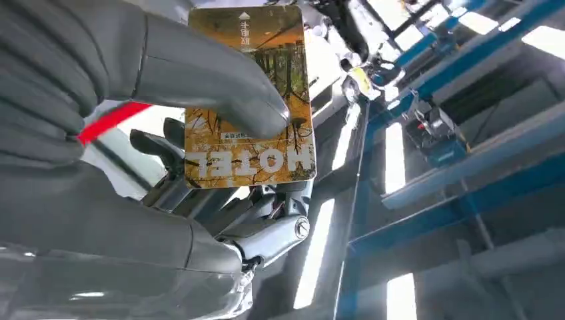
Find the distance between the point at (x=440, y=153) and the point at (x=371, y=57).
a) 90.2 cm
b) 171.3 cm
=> a) 90.2 cm
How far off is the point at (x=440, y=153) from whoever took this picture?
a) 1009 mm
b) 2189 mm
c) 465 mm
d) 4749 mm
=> b) 2189 mm
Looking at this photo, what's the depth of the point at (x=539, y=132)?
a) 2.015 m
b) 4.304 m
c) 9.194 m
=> a) 2.015 m
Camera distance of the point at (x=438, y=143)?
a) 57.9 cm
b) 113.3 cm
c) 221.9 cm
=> c) 221.9 cm
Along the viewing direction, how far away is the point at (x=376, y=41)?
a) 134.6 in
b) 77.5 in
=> b) 77.5 in
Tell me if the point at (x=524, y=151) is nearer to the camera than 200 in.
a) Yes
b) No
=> a) Yes
